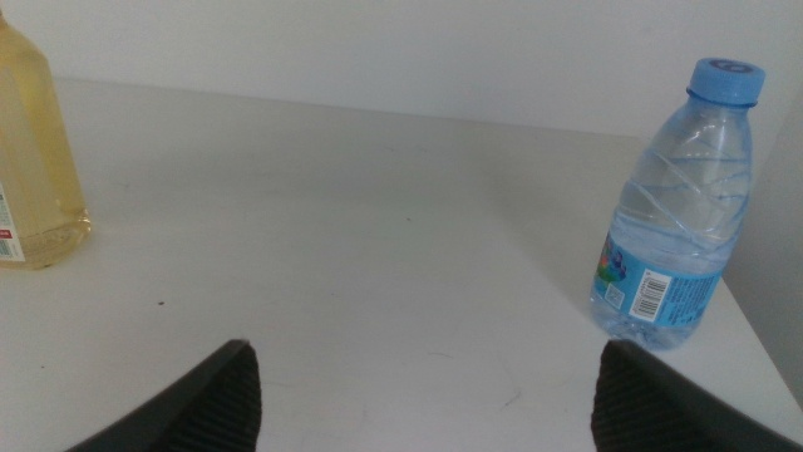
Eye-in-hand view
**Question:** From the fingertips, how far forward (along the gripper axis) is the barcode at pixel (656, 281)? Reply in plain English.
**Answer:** Close to 18.4 centimetres.

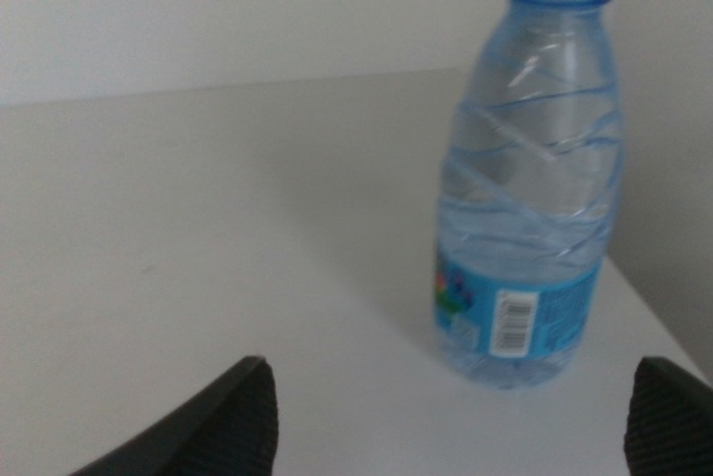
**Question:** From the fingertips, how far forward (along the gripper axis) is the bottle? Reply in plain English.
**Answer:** Close to 8.8 centimetres.

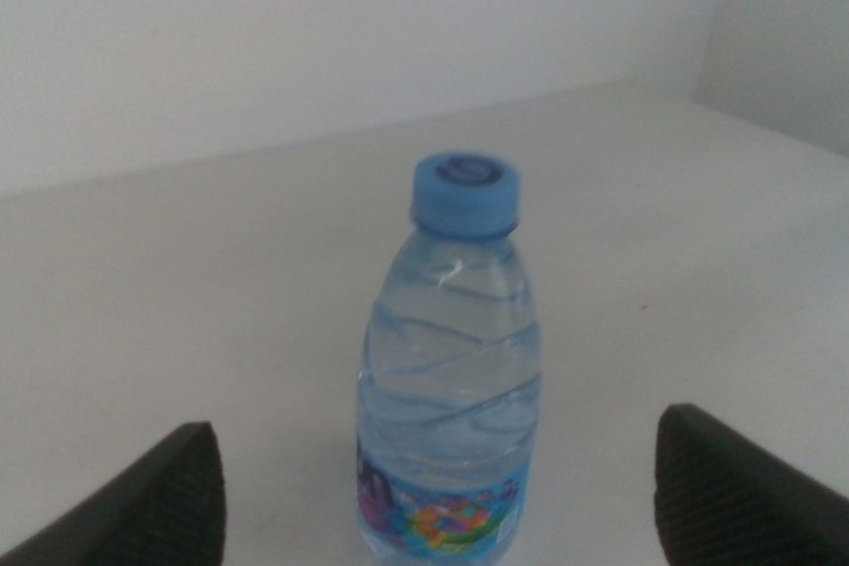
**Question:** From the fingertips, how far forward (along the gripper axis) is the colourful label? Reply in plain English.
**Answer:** Close to 9.6 centimetres.

